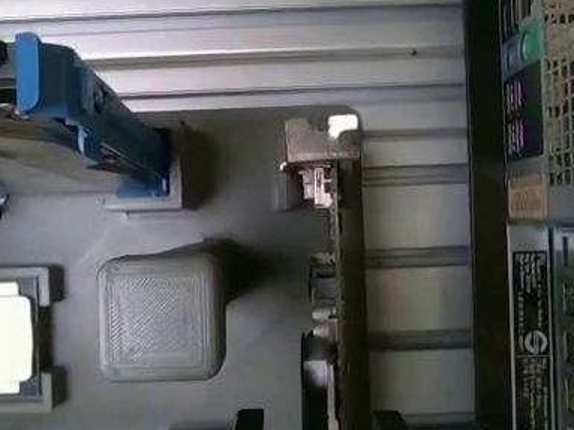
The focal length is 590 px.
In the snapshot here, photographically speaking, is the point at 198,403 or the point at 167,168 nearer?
the point at 167,168

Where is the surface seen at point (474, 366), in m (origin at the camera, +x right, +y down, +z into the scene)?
(0.083, 0.067, 0.264)

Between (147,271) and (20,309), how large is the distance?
0.494 ft

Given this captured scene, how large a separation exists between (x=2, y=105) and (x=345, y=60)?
0.19 m

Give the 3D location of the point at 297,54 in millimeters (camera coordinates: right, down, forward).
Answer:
(5, -77, 281)

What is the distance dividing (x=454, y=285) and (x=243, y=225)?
103 mm

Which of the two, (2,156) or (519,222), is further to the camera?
(519,222)

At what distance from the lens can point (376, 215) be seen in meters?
0.28

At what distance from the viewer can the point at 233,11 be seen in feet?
0.92

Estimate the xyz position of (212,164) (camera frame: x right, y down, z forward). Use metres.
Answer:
(-0.035, -0.024, 0.275)

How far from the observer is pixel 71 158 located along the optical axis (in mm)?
164

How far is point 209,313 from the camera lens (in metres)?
0.14

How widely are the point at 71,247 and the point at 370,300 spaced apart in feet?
0.47

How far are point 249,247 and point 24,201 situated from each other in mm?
107

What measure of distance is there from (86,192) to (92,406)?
3.88 inches

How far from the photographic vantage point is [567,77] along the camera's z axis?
0.21 m

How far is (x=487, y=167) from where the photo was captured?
0.26 metres

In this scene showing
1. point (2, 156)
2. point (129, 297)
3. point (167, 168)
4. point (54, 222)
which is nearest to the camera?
point (129, 297)

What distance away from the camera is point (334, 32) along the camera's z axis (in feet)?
0.92

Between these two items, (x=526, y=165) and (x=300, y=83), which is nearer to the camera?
(x=526, y=165)

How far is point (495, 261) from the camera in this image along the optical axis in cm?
26.1

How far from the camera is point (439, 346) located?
0.915 feet

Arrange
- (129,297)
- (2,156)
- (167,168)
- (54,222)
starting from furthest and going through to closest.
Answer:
(54,222), (167,168), (2,156), (129,297)
